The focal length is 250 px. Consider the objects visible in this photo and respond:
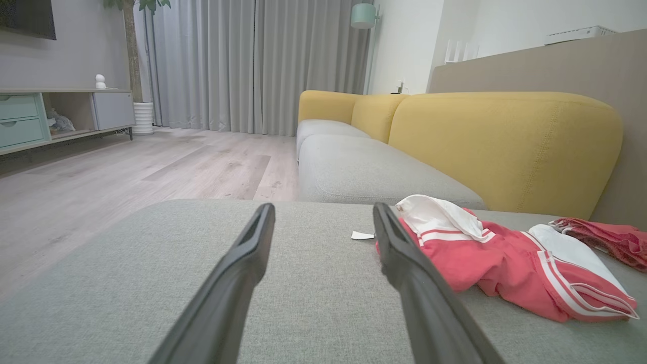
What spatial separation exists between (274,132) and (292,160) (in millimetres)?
1549

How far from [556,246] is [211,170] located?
192.5cm

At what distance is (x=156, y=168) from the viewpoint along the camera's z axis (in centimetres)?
177.4

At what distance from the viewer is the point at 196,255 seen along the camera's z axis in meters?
0.312

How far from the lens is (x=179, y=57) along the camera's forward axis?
320.2 cm

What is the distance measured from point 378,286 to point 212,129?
3811 mm

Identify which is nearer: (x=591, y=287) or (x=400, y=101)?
(x=591, y=287)

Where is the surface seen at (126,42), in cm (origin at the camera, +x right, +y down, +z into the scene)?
(-213.1, -163.4, 257.4)

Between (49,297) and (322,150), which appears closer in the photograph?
(49,297)

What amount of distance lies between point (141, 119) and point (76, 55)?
30.59 inches

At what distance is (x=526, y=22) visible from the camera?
1.305 m

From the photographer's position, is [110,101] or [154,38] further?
[154,38]

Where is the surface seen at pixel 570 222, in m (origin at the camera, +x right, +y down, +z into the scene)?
(0.470, 0.056, 0.448)

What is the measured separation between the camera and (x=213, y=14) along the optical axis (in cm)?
308.9

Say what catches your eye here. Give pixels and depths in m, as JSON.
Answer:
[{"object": "garment", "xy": [506, 262], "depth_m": 0.281}]

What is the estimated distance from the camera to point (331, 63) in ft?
11.348

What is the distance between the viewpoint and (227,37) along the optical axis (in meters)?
3.193

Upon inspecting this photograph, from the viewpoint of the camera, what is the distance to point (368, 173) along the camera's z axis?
31.95 inches
